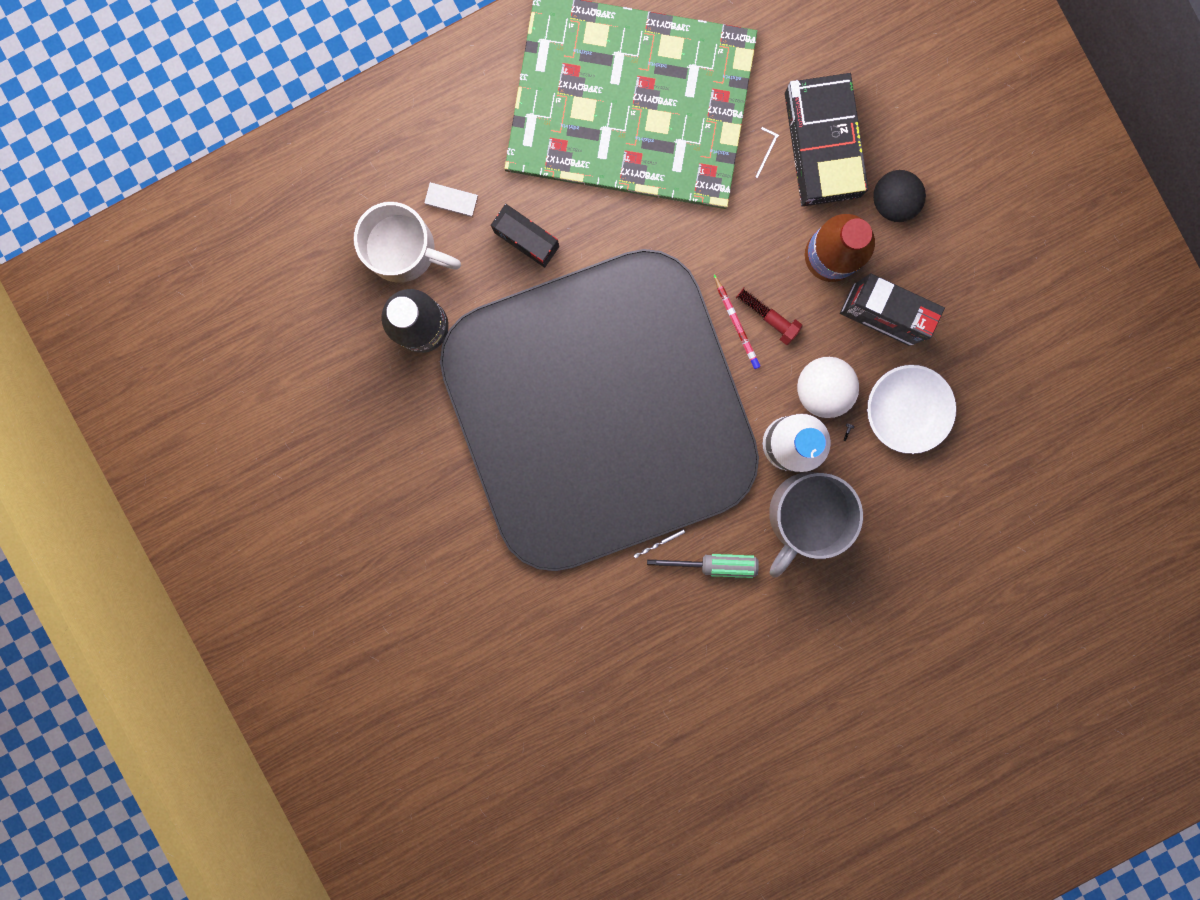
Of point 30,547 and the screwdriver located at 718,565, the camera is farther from the screwdriver located at 718,565.
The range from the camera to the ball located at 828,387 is 7.5 ft.
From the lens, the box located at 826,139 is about 7.4 ft away.
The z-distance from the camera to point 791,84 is 7.4 ft.
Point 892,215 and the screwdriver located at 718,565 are 1.4 ft apart.
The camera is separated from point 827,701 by 7.7 ft.
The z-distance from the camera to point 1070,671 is 7.7 ft.
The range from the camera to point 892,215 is 7.6 ft.
